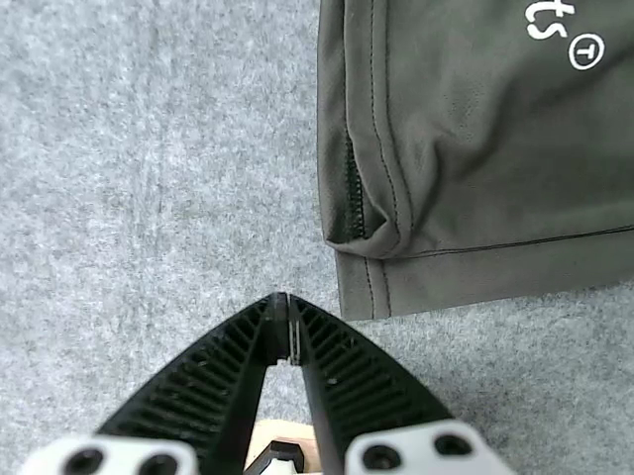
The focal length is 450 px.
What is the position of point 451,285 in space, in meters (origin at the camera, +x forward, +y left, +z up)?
(0.196, -0.064, -0.023)

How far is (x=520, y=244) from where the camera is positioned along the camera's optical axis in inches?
7.52

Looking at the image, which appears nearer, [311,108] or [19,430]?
[311,108]

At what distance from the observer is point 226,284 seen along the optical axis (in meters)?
0.20

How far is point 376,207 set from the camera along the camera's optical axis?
0.590 feet

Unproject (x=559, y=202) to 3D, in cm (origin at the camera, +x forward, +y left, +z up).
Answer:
(18.7, -10.5, 1.2)

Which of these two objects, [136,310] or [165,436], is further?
[136,310]

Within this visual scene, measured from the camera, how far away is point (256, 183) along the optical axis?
0.19m

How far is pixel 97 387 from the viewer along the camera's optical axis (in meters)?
0.21

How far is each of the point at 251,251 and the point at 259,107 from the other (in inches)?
2.40

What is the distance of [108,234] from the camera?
0.648 feet

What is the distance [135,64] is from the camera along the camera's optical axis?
0.596ft

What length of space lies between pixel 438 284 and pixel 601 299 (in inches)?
2.78

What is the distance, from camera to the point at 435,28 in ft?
0.57

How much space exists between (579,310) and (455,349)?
55mm

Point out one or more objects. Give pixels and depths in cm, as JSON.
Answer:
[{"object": "shirt", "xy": [467, 179], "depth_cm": 18.3}]

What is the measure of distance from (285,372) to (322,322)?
99 mm

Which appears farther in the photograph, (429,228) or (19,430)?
(19,430)
